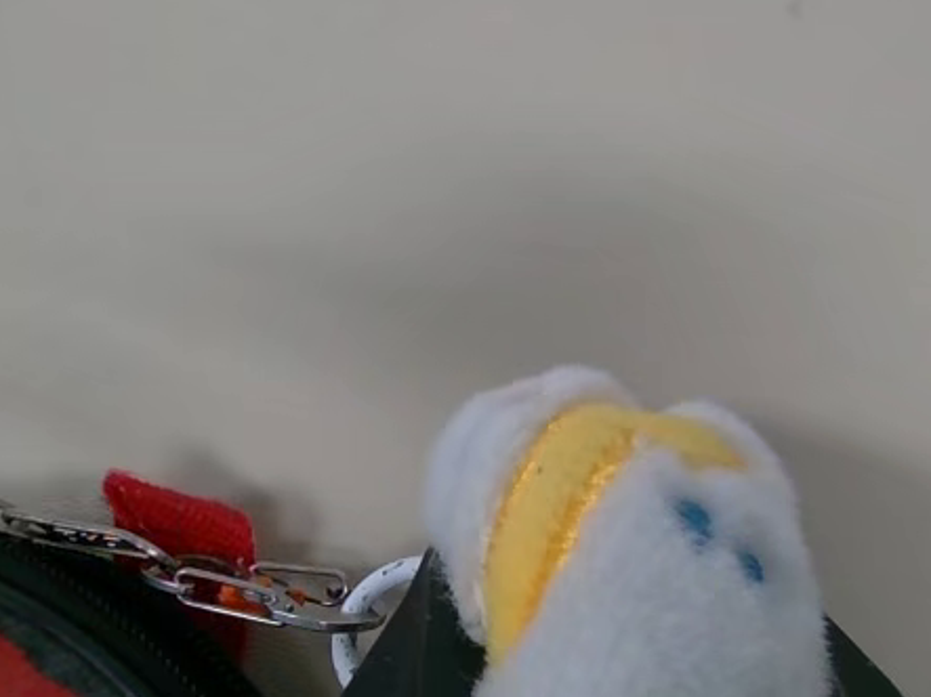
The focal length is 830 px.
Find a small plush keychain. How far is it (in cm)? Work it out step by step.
Position in the image: (623, 551)
Opposite edges: (484, 677), (823, 645)
Span in the image = sqrt((823 - 484)^2 + (677 - 645)^2) = 341 px
Real span ≈ 2.7 cm
Depth = focal length * real span / span in the image = 830 * 2.7 / 341 = 6.6 cm
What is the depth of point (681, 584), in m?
0.06
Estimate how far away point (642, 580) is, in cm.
6.1
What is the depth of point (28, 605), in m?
0.10
